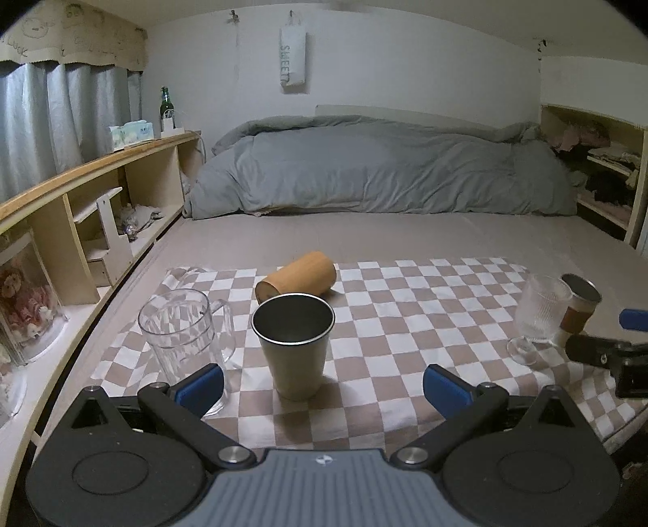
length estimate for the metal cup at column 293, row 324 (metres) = 0.116
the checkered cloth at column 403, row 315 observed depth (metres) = 0.469
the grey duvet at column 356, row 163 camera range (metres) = 1.093
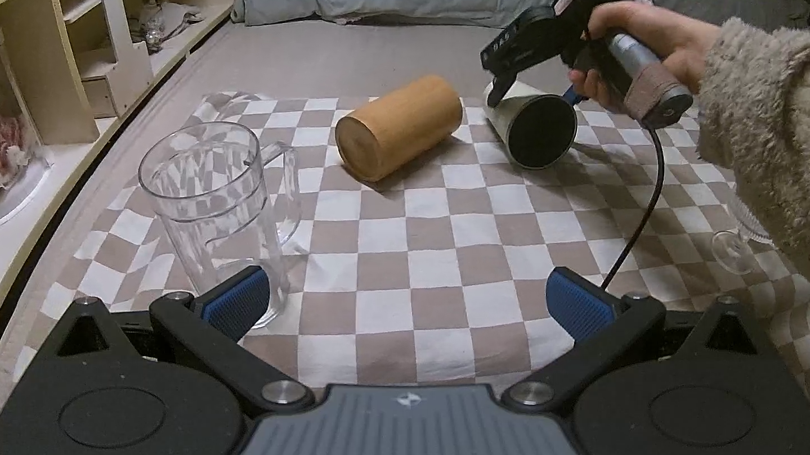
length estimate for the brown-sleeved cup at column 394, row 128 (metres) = 0.136
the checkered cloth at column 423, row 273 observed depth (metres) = 0.322
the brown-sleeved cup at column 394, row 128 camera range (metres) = 0.382
